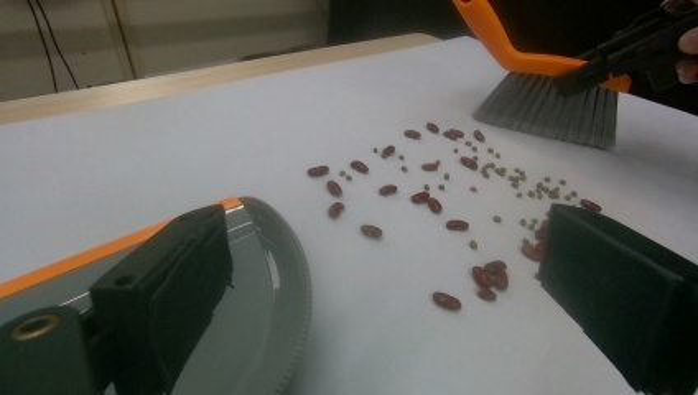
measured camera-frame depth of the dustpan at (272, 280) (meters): 0.205
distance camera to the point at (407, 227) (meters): 0.252
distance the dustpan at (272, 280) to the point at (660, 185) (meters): 0.367
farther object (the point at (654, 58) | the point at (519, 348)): point at (654, 58)
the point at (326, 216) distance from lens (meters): 0.253
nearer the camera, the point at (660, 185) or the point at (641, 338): point at (641, 338)
